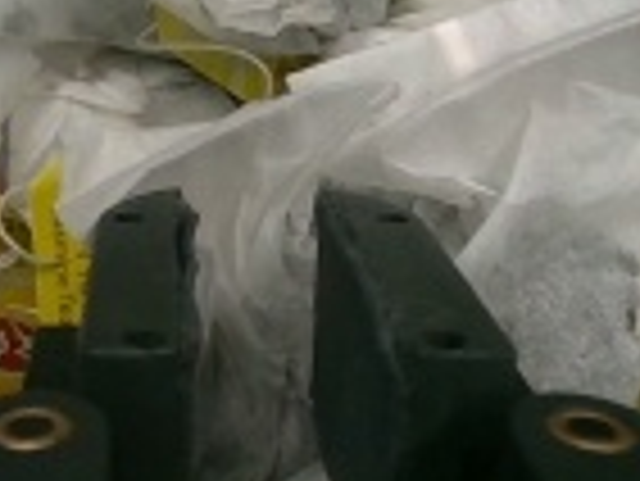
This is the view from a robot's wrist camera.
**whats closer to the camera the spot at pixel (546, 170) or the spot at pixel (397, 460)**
the spot at pixel (397, 460)

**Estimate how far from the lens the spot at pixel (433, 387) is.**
7.4 centimeters

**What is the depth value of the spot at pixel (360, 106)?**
9.8 centimeters

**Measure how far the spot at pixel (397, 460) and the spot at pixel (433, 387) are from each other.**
0.6 centimeters

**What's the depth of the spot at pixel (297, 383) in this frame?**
9.8 centimeters

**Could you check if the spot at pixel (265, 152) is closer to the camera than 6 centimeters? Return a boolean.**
false

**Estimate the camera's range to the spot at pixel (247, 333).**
9.7 centimeters

